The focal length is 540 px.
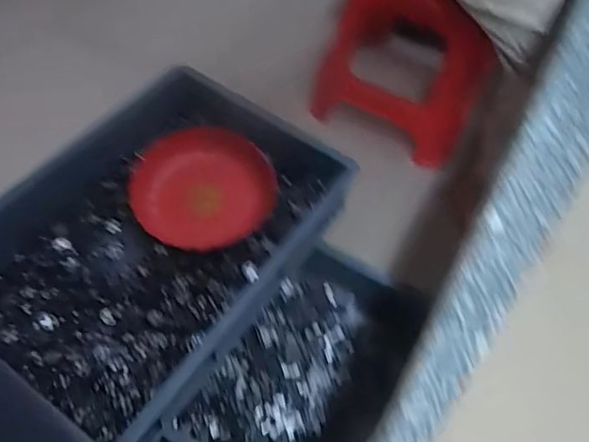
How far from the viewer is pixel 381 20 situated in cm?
130.9

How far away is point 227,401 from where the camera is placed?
0.861 metres

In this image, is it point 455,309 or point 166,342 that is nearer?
point 455,309

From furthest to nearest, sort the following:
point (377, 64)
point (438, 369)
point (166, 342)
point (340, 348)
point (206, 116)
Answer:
point (377, 64), point (206, 116), point (340, 348), point (166, 342), point (438, 369)

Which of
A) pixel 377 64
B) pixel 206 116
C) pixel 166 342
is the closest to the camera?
pixel 166 342

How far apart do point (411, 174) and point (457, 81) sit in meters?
0.252

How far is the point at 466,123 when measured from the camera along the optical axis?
1.317 metres

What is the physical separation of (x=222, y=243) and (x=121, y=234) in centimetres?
19.7

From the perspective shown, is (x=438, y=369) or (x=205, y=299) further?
(x=205, y=299)

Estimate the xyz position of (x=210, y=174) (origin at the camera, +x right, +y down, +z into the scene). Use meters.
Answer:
(-0.156, -0.086, 0.989)

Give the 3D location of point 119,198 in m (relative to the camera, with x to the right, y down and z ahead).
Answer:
(-0.325, -0.041, 0.986)

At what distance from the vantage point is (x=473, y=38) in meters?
1.212

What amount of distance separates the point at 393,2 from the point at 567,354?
105.6 centimetres

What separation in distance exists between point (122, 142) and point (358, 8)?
25.99 inches

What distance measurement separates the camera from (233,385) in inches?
34.46

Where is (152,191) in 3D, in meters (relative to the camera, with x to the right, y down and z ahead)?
(-0.258, -0.053, 0.967)

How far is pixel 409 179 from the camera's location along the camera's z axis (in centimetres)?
140.2

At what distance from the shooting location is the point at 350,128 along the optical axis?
4.751ft

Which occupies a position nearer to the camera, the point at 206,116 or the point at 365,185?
the point at 206,116

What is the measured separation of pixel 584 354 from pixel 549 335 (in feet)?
0.085

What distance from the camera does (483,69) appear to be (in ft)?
4.066

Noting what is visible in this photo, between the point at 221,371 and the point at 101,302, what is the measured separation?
226mm

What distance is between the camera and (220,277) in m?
0.931
